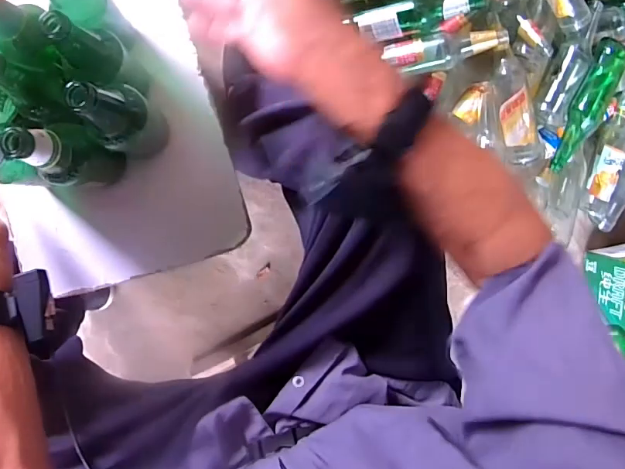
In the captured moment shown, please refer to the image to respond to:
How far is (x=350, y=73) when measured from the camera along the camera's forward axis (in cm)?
28.8

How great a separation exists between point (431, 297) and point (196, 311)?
52.4 cm

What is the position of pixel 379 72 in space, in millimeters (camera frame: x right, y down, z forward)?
(45, -100, 287)

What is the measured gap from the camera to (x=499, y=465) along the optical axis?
0.766ft

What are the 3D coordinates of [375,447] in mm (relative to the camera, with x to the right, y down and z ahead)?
(54, 160, 335)

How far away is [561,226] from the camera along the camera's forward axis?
829mm

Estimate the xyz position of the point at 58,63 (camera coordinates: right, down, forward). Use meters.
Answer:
(-0.258, -0.174, 0.416)

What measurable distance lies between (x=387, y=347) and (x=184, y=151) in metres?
0.343

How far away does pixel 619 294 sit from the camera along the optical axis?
798 mm

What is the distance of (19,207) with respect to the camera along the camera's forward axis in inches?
22.09

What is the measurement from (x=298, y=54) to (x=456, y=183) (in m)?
0.135

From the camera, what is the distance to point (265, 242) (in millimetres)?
838

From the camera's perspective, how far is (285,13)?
0.921ft

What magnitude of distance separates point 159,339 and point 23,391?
485 millimetres

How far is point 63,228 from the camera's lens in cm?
57.1

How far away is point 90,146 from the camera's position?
442 mm
